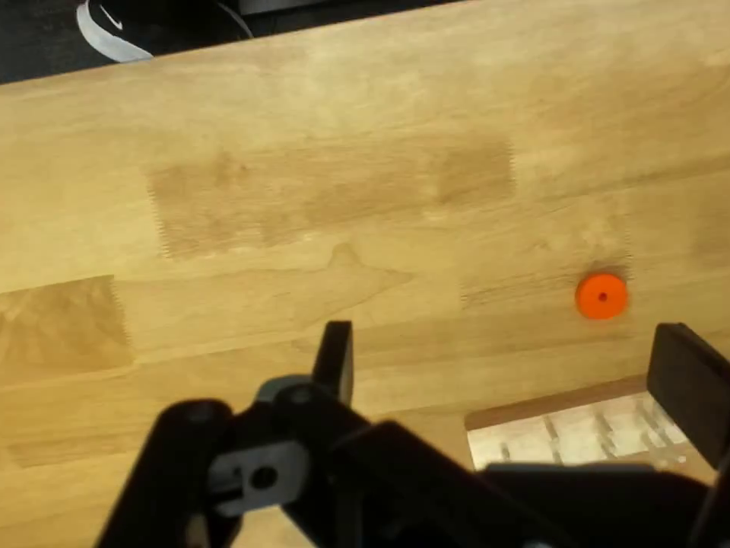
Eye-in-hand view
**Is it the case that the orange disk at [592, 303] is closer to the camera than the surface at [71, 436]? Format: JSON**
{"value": true}

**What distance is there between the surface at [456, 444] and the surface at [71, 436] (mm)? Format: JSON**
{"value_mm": 331}

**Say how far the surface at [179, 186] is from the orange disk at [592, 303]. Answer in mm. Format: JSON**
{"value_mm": 329}

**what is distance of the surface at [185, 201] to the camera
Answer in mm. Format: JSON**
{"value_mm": 432}

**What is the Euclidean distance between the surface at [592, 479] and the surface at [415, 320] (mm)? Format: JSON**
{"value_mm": 351}

